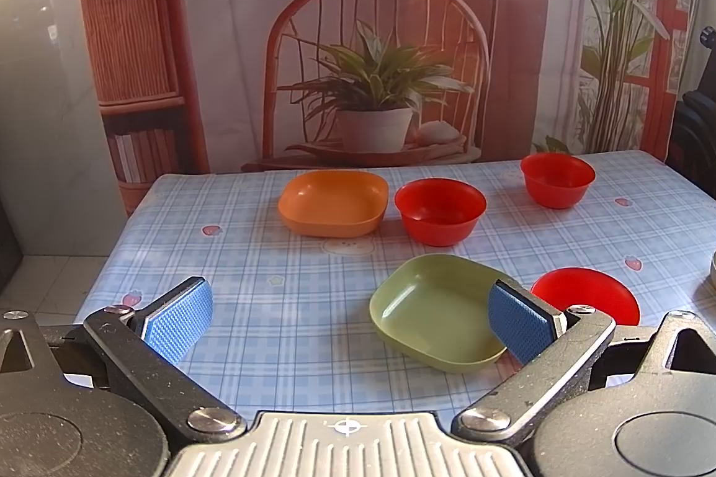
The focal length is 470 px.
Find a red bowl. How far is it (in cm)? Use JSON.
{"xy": [441, 211], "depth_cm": 61.2}
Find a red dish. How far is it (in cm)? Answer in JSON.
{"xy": [565, 286], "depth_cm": 42.7}
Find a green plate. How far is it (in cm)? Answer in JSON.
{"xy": [430, 309], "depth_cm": 46.0}
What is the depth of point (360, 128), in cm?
84.3
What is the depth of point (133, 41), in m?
0.727
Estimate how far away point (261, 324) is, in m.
0.455
